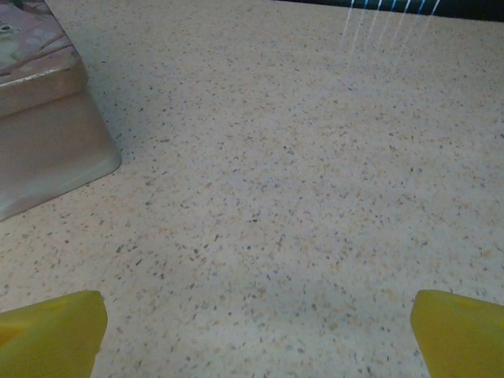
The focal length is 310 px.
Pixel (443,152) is 0.0 inches above the counter.
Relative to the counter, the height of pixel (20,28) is 3.3 inches.
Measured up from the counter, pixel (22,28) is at 3.3 inches.
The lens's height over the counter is 7.0 inches.
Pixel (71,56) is 3.4 inches above the counter.
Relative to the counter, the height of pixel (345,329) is 0.0 inches.
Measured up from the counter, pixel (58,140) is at 1.7 inches.
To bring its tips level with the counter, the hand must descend 3.3 inches.
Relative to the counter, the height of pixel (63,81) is 3.1 inches.
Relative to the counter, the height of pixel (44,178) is 0.8 inches.
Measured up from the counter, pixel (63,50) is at 3.4 inches.
